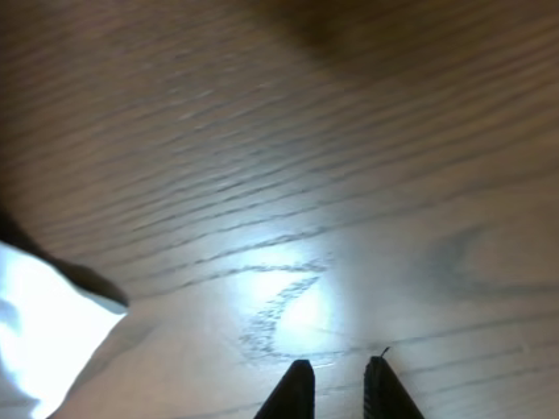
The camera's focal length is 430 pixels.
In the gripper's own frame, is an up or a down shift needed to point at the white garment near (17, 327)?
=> Down.
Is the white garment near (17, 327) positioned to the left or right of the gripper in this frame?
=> Left.
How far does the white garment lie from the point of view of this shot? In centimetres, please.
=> ~19.9 cm.
